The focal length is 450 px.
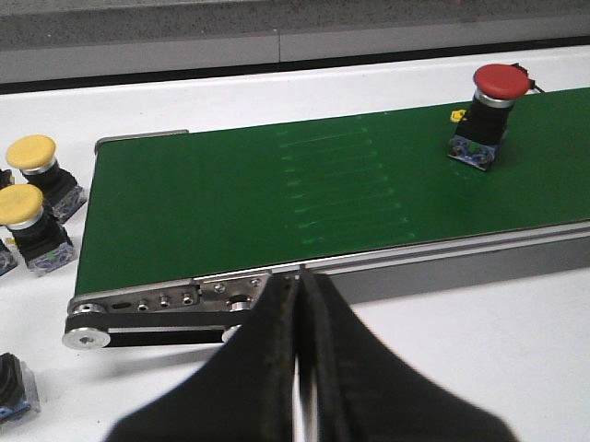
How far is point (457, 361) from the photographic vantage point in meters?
0.34

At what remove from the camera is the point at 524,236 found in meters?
0.33

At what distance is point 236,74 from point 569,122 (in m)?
0.38

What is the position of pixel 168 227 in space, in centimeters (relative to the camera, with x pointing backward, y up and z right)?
(-32.9, -2.0, -9.3)

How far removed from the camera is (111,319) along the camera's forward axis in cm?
28.4

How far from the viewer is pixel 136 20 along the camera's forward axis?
504 millimetres

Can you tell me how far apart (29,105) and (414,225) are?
0.46 metres

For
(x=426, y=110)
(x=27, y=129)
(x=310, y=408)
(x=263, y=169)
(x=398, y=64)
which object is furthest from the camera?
(x=398, y=64)

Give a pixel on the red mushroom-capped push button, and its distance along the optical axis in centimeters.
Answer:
(487, 116), 33.4 centimeters

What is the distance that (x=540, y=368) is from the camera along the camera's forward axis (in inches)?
13.13

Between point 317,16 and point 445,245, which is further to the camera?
point 317,16

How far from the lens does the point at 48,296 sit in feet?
1.21

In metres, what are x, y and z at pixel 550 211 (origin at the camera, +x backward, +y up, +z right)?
(-0.340, -0.008, 0.190)

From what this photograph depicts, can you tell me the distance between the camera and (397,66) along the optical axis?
0.59 m

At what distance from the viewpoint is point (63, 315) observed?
0.36 metres

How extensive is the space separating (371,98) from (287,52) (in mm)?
123

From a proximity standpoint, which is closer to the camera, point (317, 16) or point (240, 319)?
point (240, 319)

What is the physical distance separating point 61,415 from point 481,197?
34.0 centimetres
